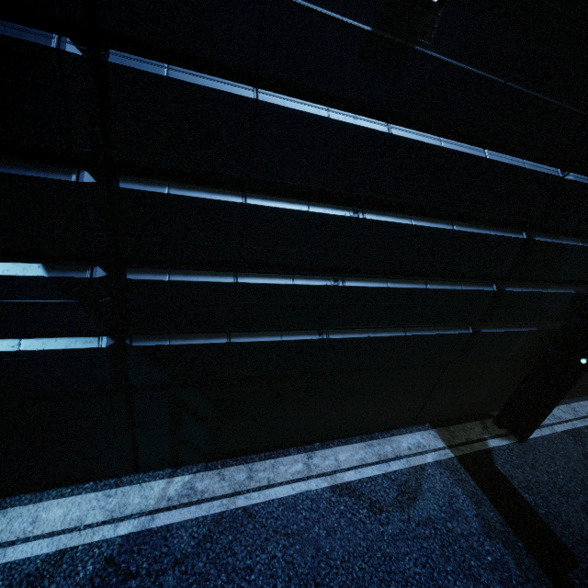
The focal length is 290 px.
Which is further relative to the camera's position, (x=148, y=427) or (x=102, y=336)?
(x=148, y=427)

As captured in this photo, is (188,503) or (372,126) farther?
(188,503)

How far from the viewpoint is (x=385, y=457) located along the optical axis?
20.7 ft

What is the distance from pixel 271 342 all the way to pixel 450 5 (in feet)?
14.0

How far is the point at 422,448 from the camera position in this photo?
264 inches

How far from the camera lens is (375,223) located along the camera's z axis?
374cm

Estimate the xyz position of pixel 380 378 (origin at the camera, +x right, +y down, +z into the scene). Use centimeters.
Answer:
(172, 166, 581)

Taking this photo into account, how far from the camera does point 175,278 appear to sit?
333 centimetres

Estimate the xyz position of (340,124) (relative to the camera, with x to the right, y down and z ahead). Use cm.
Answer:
(48, -174, 302)

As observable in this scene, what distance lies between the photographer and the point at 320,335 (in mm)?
4484

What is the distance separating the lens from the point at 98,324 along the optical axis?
131 inches

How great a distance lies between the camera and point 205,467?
5449mm

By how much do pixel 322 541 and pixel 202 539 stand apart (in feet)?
6.21

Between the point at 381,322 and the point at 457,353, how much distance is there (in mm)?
2238

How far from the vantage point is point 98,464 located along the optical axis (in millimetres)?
4707

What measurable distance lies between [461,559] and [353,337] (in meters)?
4.21

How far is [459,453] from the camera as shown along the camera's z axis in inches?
268

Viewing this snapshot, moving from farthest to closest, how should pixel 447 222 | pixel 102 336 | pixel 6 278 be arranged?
1. pixel 447 222
2. pixel 102 336
3. pixel 6 278

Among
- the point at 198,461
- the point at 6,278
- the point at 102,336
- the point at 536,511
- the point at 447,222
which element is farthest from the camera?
the point at 536,511

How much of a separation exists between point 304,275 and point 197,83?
2.31 meters

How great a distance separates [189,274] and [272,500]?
170 inches

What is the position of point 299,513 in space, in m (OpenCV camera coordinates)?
(0.10, 3.78, 5.08)

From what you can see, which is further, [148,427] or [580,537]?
[580,537]
